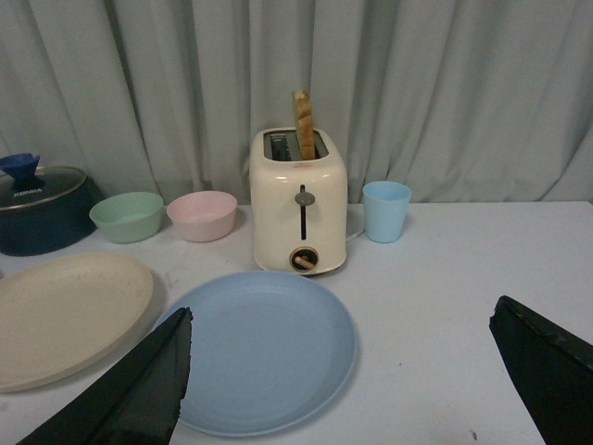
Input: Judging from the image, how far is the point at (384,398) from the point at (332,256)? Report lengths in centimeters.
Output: About 20.1 centimeters.
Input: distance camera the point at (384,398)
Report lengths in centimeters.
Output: About 36.9 centimeters.
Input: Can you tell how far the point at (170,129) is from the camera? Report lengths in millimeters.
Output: About 648 millimeters.
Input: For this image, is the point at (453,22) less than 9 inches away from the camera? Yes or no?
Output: No.
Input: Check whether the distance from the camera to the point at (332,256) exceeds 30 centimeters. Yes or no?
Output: Yes.
